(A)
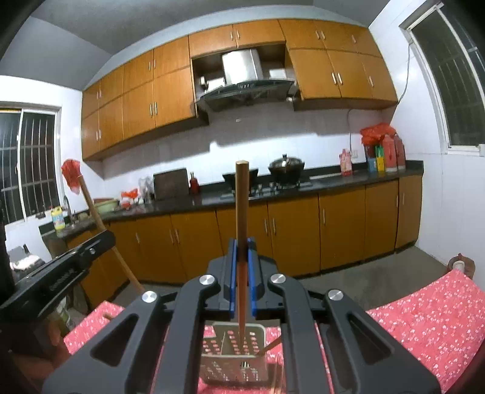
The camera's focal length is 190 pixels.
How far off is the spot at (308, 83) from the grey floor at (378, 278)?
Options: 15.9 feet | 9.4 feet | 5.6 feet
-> 5.6 feet
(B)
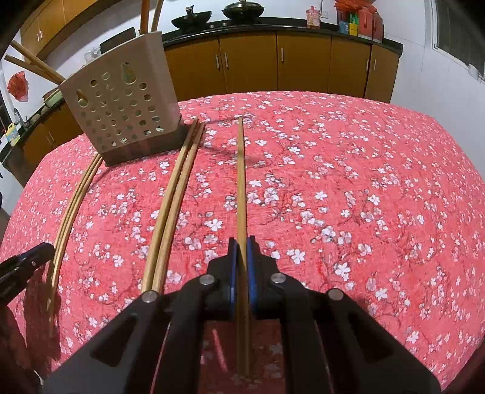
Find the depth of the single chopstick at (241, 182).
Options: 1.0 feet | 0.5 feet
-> 0.5 feet
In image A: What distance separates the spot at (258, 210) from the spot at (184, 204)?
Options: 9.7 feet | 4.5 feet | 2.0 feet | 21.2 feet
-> 2.0 feet
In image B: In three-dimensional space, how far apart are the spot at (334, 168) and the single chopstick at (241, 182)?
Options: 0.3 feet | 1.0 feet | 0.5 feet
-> 0.3 feet
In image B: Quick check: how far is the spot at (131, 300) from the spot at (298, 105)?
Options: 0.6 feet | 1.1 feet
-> 1.1 feet
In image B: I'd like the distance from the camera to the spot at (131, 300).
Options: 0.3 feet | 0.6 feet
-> 0.3 feet
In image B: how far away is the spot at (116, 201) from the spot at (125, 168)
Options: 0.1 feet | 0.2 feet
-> 0.2 feet
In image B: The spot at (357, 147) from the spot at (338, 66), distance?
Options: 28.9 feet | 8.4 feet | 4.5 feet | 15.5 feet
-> 4.5 feet
